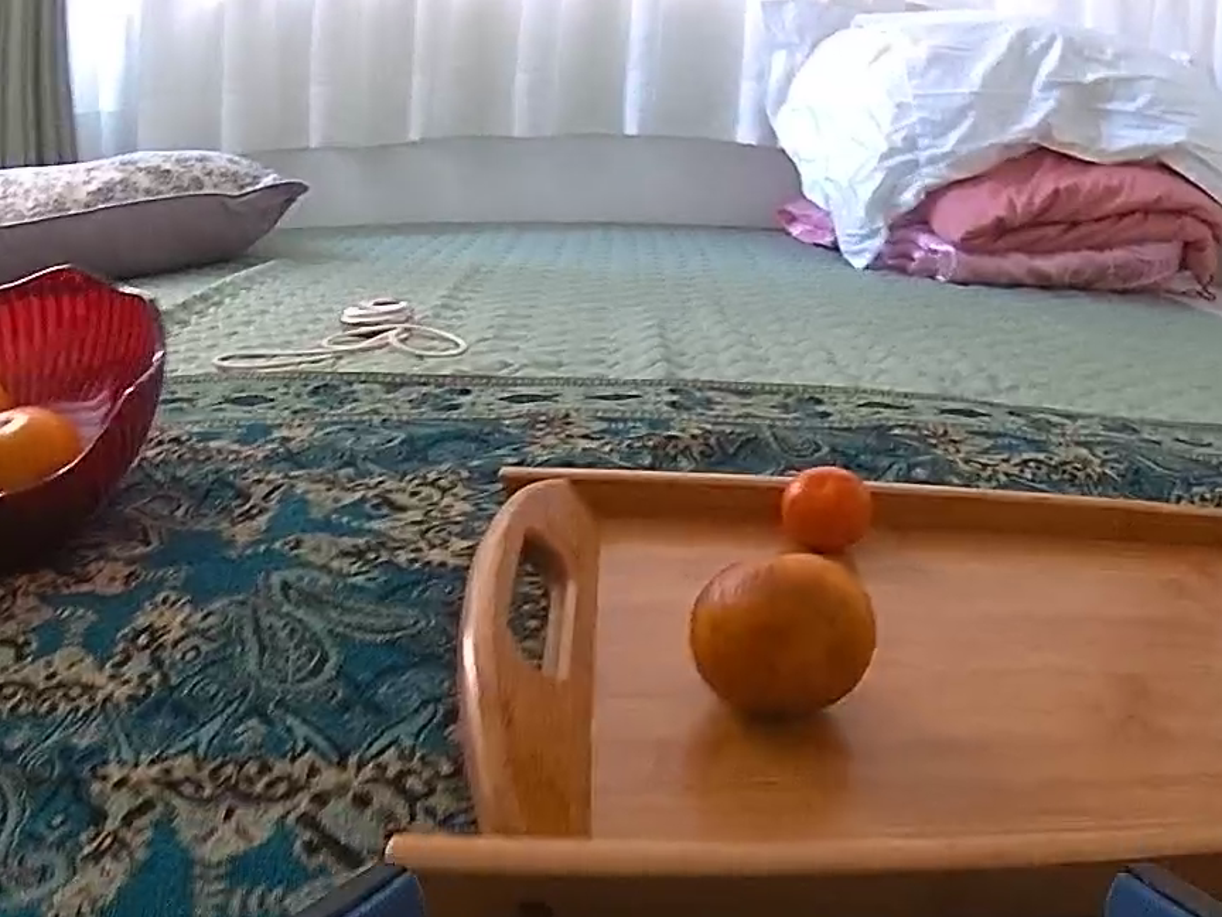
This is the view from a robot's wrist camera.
**Question:** camera to the pillow at (x=144, y=211) distance pls
(Unit: inches)
**Answer:** 41.8 inches

**Question:** Please estimate how far the wooden tray at (x=1072, y=702) lies from the red bowl at (x=74, y=345). (Unit: inches)
**Answer:** 20.2 inches

**Question:** In this image, is the orange at (x=781, y=633) narrower than 0.9 inches?
**Answer:** No

